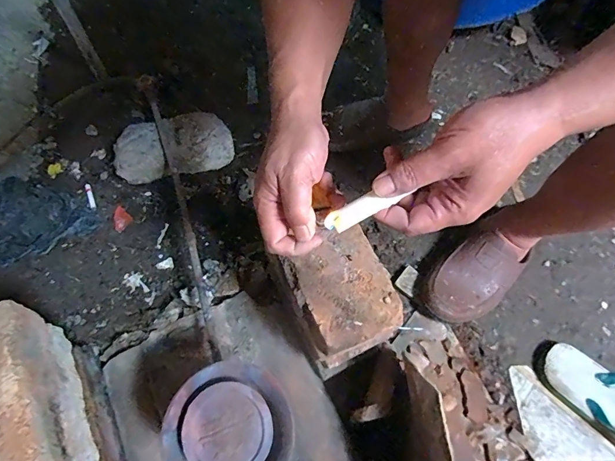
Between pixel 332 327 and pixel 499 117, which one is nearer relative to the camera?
pixel 499 117

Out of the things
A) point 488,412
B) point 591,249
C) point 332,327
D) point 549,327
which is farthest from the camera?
point 591,249

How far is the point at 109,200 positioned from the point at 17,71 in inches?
18.32

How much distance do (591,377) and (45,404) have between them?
75.4 centimetres

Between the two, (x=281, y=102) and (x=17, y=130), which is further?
(x=17, y=130)

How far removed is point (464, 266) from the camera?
660mm

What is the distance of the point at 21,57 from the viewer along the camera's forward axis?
2.782 feet

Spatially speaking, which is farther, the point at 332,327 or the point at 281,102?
the point at 332,327

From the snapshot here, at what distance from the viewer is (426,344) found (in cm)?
63.2

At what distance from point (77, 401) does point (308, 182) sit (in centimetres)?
41.3

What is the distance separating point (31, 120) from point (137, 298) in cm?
49.2

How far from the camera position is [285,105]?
327 mm

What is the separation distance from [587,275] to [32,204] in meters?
0.97

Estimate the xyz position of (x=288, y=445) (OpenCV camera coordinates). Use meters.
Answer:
(-0.020, 0.217, 0.396)

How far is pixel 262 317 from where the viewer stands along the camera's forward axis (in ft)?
1.95

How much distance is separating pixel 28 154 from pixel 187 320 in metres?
0.49

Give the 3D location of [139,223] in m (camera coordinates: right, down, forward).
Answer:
(-0.311, -0.013, 0.685)

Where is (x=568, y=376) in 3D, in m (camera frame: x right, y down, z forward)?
(0.396, 0.222, 0.630)

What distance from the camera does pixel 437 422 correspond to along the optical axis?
0.41 meters

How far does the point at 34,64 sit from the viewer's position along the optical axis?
0.86 metres

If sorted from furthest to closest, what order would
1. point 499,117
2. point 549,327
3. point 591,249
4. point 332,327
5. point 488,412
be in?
point 591,249 → point 549,327 → point 488,412 → point 332,327 → point 499,117

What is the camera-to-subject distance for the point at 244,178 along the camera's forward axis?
74.7cm

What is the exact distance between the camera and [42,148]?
74.8 cm
